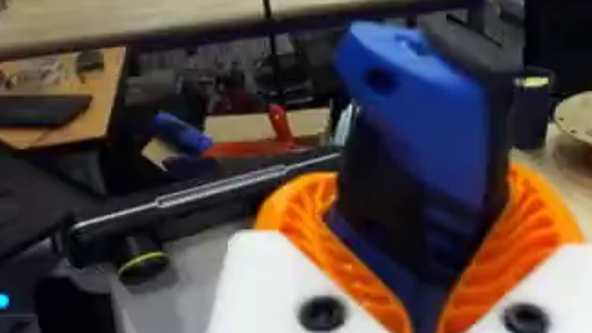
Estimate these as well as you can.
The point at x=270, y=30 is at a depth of 2.09m.
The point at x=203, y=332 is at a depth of 0.30m.
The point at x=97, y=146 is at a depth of 1.40m.
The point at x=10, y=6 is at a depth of 2.48m.
